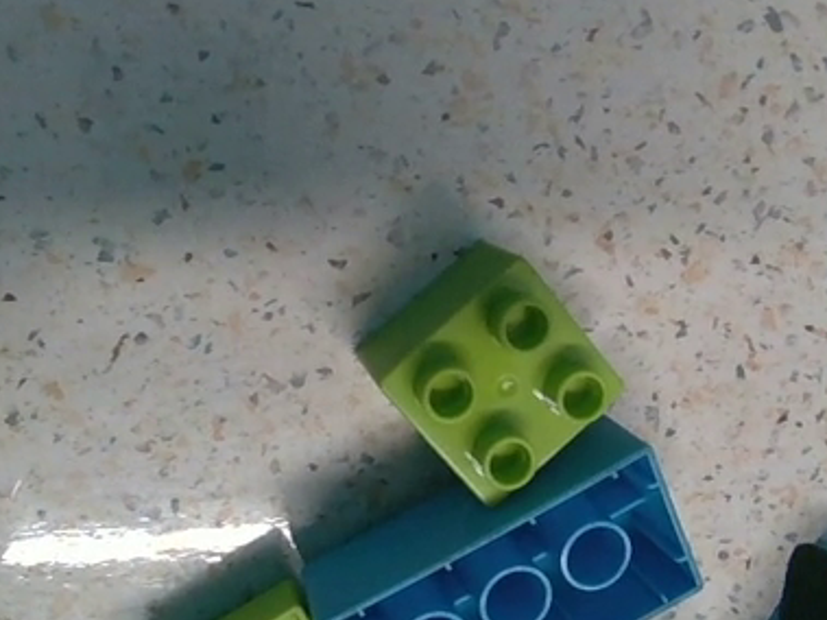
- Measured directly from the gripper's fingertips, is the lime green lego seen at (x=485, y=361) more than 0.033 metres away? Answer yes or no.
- Yes
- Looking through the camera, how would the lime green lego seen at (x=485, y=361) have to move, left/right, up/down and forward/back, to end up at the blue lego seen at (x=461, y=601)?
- Left by 0.003 metres, then down by 0.042 metres, then forward by 0.006 metres
